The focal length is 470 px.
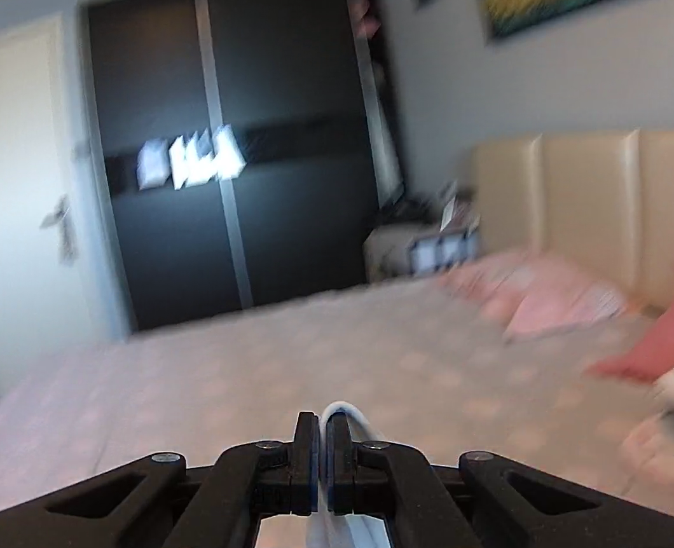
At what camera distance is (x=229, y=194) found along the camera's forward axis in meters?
2.545

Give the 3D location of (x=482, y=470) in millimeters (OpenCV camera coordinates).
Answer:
(29, 38, 84)

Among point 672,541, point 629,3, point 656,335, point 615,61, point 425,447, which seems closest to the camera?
point 672,541

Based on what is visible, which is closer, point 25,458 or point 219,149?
point 25,458

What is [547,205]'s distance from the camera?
157.2cm

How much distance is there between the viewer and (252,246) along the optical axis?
262.5 cm

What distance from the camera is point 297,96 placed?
2557mm

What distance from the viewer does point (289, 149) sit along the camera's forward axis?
2.596 meters

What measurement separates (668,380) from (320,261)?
2.278 m

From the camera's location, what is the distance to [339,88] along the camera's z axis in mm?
2614

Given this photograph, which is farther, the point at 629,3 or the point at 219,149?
the point at 219,149

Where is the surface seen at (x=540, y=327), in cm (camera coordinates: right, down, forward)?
(55.5, 13.9, 119.8)

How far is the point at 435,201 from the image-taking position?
256.6cm

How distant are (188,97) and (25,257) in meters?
1.271

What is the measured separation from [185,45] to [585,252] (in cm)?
223.9

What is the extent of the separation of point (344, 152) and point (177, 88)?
3.352ft

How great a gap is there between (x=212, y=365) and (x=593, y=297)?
111.6 centimetres

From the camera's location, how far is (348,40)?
8.463ft

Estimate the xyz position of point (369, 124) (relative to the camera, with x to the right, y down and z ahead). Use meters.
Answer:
(0.191, -0.883, 2.700)

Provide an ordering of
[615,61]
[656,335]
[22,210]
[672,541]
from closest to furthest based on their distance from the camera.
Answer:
[672,541] < [656,335] < [615,61] < [22,210]

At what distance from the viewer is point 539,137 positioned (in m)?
1.558

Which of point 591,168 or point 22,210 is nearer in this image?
point 591,168

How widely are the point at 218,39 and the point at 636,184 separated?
7.240 ft
